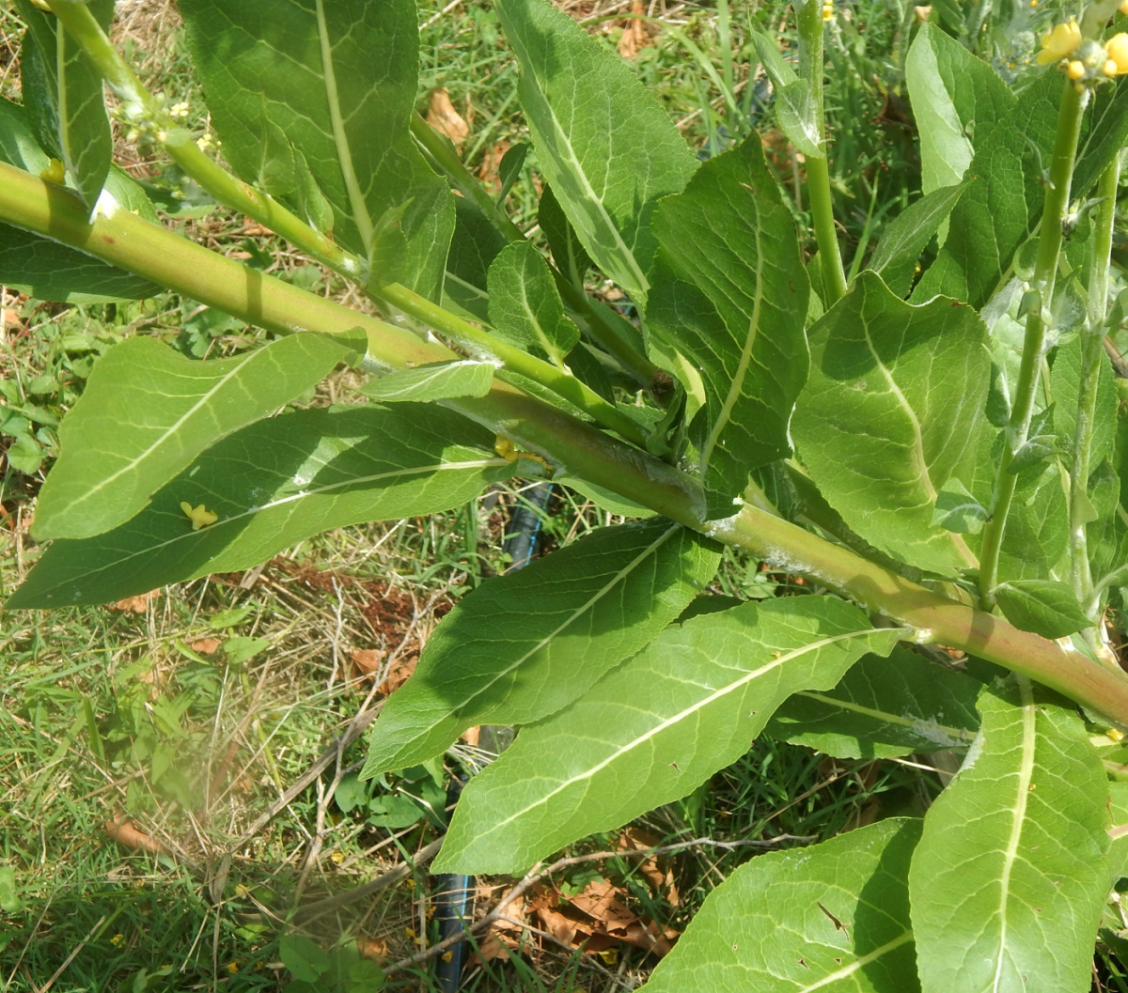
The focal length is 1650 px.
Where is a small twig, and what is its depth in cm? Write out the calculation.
Pixel: (371, 885)
Endpoints: (301, 920), (441, 846)
Size in the image = sqrt((441 - 301)^2 + (920 - 846)^2) = 158 px
Real size: about 8.4 cm
Distance from the camera = focal length * real size / size in the image = 1650 * 8.4 / 158 = 87.7 cm
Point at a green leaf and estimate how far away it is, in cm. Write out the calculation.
Pixel: (652, 728)
Endpoints: (435, 863), (858, 610)
Size in the image = sqrt((858 - 435)^2 + (863 - 610)^2) = 493 px
Real size: about 18.1 cm
Distance from the camera = focal length * real size / size in the image = 1650 * 18.1 / 493 = 60.6 cm
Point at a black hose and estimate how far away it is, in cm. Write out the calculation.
Pixel: (462, 884)
Endpoints: (439, 987), (538, 483)
Size in the image = sqrt((538 - 439)^2 + (987 - 483)^2) = 514 px
Real size: about 27.0 cm
Distance from the camera = focal length * real size / size in the image = 1650 * 27.0 / 514 = 86.7 cm
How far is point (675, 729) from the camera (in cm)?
60.6
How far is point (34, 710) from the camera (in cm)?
93.6
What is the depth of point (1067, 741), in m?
0.628
